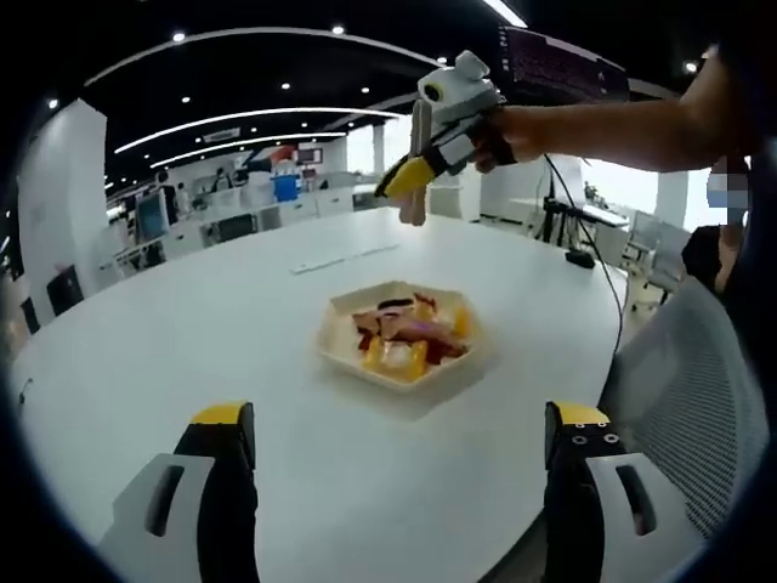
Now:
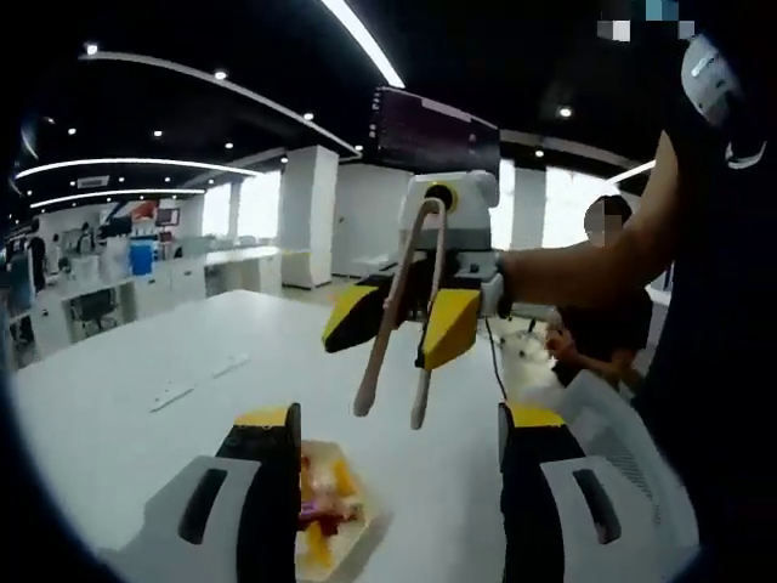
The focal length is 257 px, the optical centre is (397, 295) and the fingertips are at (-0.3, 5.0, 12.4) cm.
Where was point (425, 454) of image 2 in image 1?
[540, 328]
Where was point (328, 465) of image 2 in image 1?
[451, 309]
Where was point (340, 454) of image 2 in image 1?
[463, 303]
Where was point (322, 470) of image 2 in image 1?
[445, 312]
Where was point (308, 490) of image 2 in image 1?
[428, 320]
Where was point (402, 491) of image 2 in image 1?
[512, 346]
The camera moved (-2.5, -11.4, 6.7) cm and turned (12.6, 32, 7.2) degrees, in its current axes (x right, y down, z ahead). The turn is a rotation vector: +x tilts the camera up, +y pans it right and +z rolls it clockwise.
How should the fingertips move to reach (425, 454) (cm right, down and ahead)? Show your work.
Match in image 1: (540, 328)
Lens distortion: too large to triangulate
Depth by eye ≈ 31.9 cm
Right of the camera ≈ 4.0 cm
Down from the camera ≈ 23.0 cm
From the fingertips = (right, down, depth) − fingertips = (4.0, 23.0, 31.9) − (-0.3, 5.0, 12.4) = (4.3, 18.0, 19.5) cm
Would closing now pinch that exact spot? no
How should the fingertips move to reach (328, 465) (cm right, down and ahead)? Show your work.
Match in image 1: (451, 309)
Lens distortion: too large to triangulate
Depth by eye ≈ 27.0 cm
Right of the camera ≈ -9.0 cm
Down from the camera ≈ 22.0 cm
From the fingertips = (right, down, depth) − fingertips = (-9.0, 22.0, 27.0) − (-0.3, 5.0, 12.4) = (-8.7, 17.0, 14.6) cm
Would closing now pinch that exact spot? no
